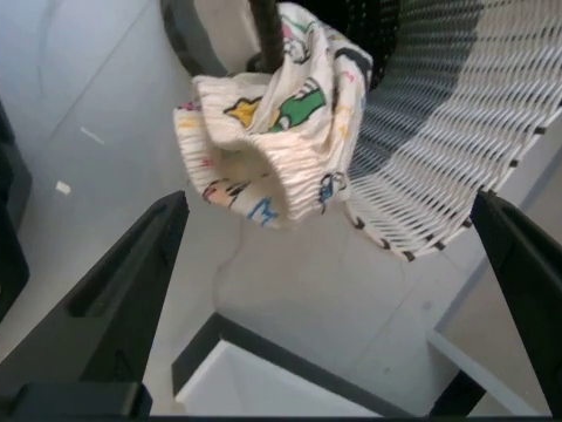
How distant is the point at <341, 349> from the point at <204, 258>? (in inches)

19.1 inches.

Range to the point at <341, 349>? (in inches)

40.7 inches.

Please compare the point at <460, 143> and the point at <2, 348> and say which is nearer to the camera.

The point at <460, 143>.

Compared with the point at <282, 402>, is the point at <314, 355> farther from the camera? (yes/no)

Yes.

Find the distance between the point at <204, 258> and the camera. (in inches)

32.2 inches.

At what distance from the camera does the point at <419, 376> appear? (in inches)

46.1 inches.

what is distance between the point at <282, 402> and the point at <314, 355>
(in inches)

8.9 inches.

